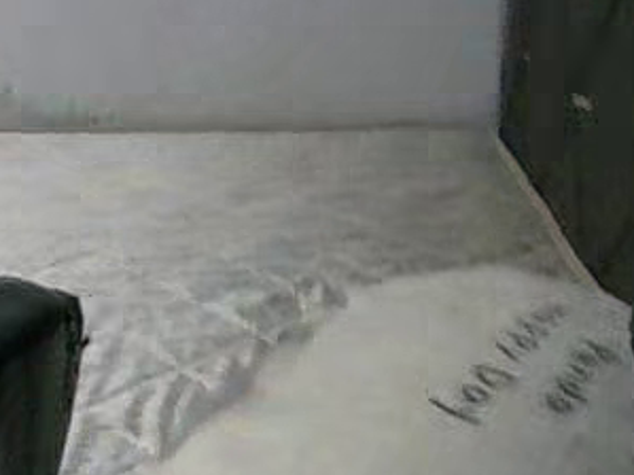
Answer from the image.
From the camera, how far is the point at x=420, y=223? Reply in plain English.
106.0 cm from the camera.

From the camera, how far is the point at x=537, y=45? Reply in plain English.
113.3 cm from the camera.

From the camera, how far is the point at x=210, y=249? Reply in plain English.
99.9 cm from the camera.

From the camera, how far is the point at x=429, y=302? Reply in plain English.
59.7 cm from the camera.

From the camera, how far is the point at x=28, y=225? Reply in plain English.
107.0 cm from the camera.

From the camera, how far is the point at x=571, y=308? Reply in plain English.
55.0 cm from the camera.

Guess how far the point at x=439, y=384 is from the lens. Reply in plain English.
It's 46.6 cm away.

dist the point at x=571, y=308 to the point at x=420, y=223? Reply in plain English.
My estimate is 51.5 cm.

